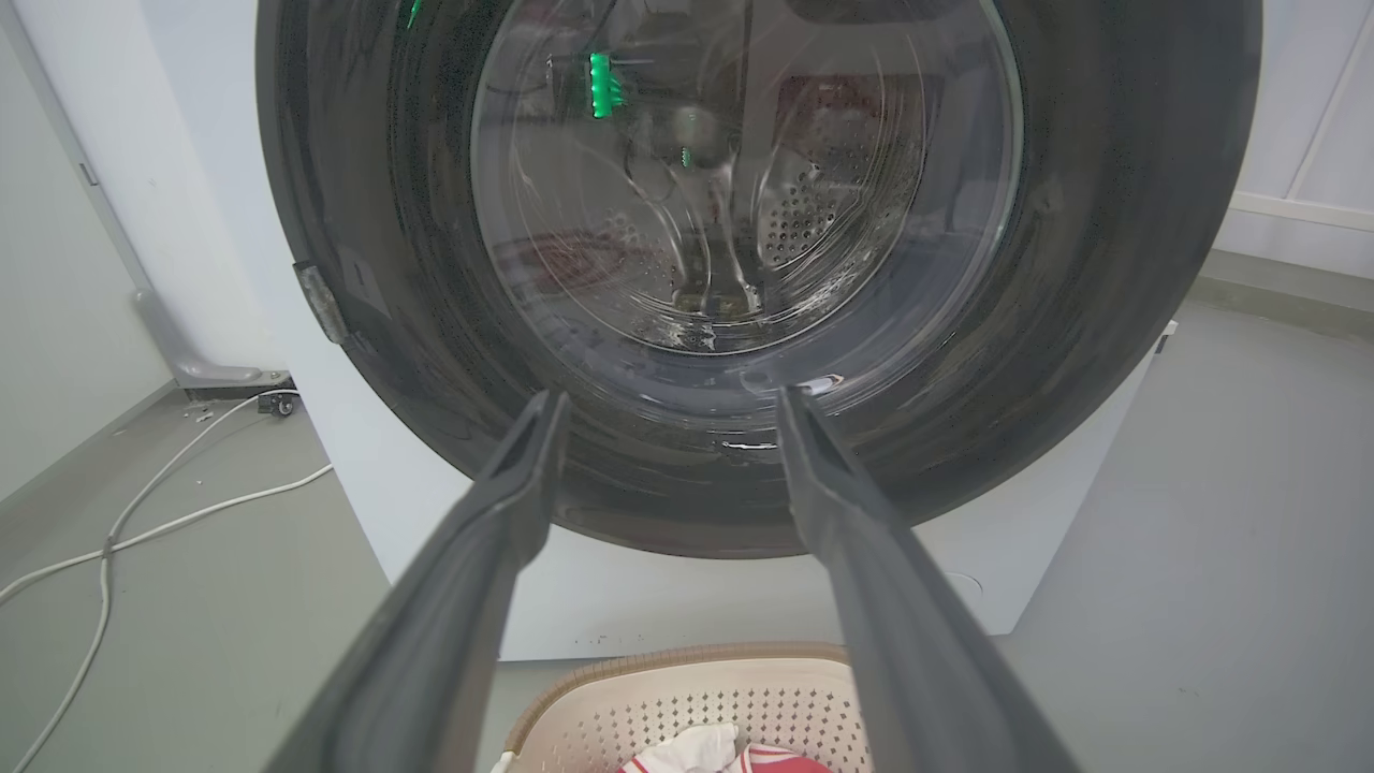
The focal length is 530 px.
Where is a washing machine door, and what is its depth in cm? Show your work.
Location: (1116, 247)
Endpoints: (306, 279), (1193, 279)
Apparent size = 1193 − 306 = 887 px
True size ≈ 47.8 cm
Distance = focal length × true size / apparent size = 530 × 47.8 / 887 = 28.6 cm
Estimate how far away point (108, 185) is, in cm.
83.4
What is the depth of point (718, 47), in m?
0.288
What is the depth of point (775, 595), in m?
0.481
